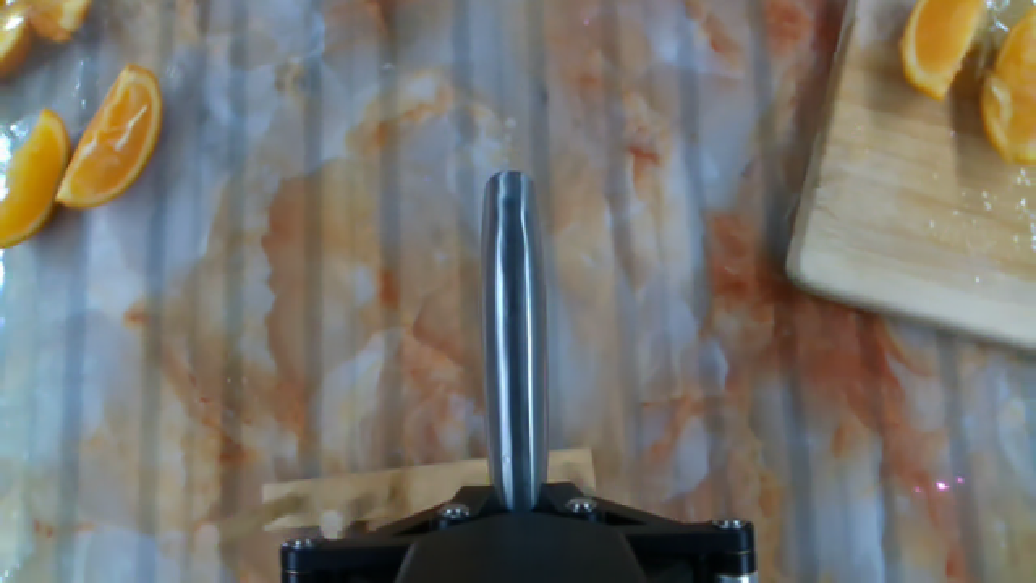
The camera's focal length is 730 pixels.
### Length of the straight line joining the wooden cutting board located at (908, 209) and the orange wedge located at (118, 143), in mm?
393mm

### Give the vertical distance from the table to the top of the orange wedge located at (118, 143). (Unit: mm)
32mm

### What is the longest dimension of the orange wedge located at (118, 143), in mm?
73mm

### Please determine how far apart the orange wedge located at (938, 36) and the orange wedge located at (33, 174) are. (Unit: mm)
447mm

